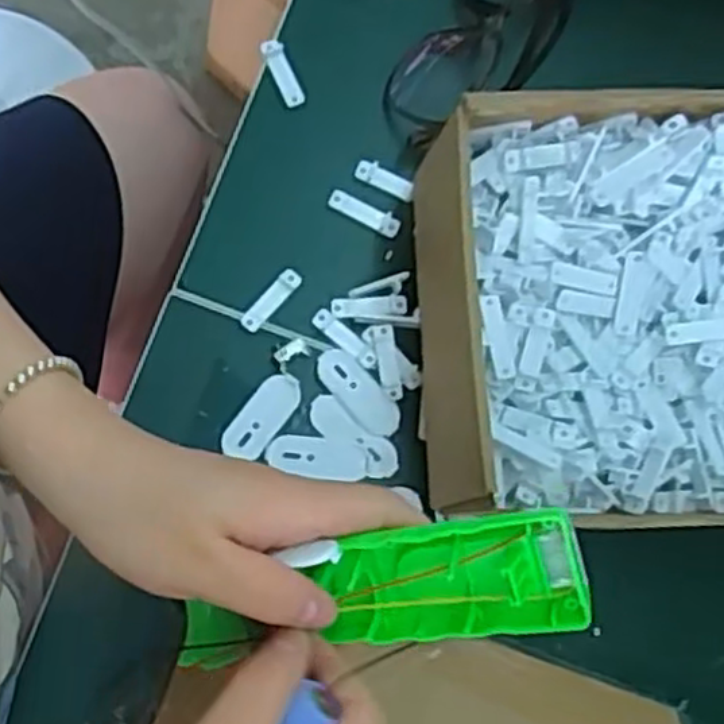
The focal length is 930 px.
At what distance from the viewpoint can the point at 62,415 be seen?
1.119 ft

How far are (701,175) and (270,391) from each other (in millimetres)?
208

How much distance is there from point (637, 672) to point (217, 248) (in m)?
0.285

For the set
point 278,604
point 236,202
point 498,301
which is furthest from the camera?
point 236,202

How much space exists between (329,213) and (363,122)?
0.051m

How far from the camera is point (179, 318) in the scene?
1.512 feet

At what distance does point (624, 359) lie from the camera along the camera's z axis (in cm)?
45.5

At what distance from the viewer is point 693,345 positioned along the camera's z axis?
44.9cm

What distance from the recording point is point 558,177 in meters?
0.437

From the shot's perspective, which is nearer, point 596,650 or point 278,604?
point 278,604

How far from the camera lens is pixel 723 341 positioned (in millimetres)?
449

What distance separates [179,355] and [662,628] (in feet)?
0.868

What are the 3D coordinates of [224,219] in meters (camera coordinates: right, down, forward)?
(-0.072, -0.071, 0.478)

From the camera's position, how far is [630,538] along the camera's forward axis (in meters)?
0.466

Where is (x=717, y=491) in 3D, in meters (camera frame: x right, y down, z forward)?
(0.149, 0.058, 0.432)

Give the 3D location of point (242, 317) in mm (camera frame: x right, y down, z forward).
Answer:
(-61, -21, 461)

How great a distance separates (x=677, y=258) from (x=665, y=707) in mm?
206

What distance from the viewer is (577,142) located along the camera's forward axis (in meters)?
0.444

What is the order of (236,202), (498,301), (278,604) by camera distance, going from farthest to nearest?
(236,202)
(498,301)
(278,604)

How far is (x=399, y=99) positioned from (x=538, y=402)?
0.176 meters

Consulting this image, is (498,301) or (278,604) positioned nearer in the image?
(278,604)

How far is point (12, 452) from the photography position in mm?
330
